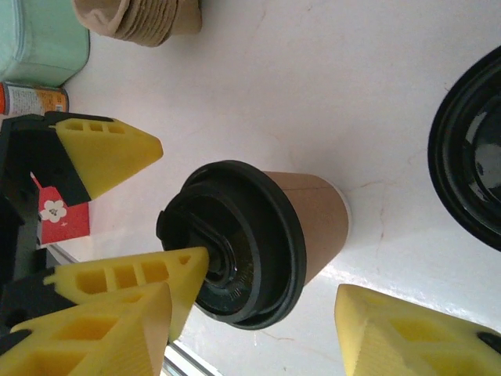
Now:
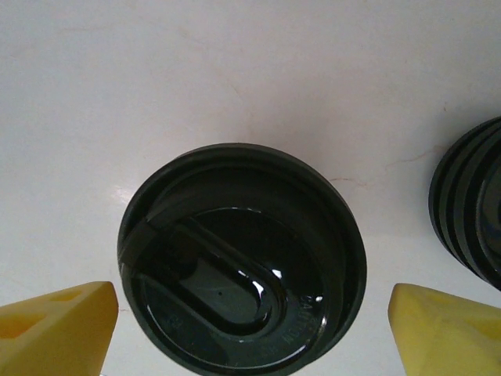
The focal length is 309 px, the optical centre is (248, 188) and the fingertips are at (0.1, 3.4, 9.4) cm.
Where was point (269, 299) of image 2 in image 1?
[226, 262]
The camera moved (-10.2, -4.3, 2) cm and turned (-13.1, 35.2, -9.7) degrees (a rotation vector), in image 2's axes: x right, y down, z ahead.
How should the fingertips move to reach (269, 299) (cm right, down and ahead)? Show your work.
Match in image 1: (226, 262)
Lens distortion: small
Corrected for the turn = (226, 262) rotated by (13.1, -35.2, 9.7) degrees = (-10, 173)
Disparity in x = -10 - 269 = -279 px
Pixels from centre = -10 - 248 = -258 px
Depth = (focal length * move right - pixels from centre * move ahead) / disparity = (309 * (-10.2) - (-258) * 2) / (-279) = (-3151.8 - (-516)) / (-279) = -2635.8 / (-279) = 9.4 cm
Right of the camera = (x - centre x) * depth / focal length = (269 - 248) * 9.4 / 309 = 0.6 cm
Down from the camera = (y - centre y) * depth / focal length = (299 - 188) * 9.4 / 309 = 3.4 cm
From the fingertips = (right, down, depth) - fingertips = (0.6, 3.4, 9.4) - (0.1, 3.4, 9.4) = (0.5, 0.0, 0.0) cm
Would the fingertips close on that exact spot? yes
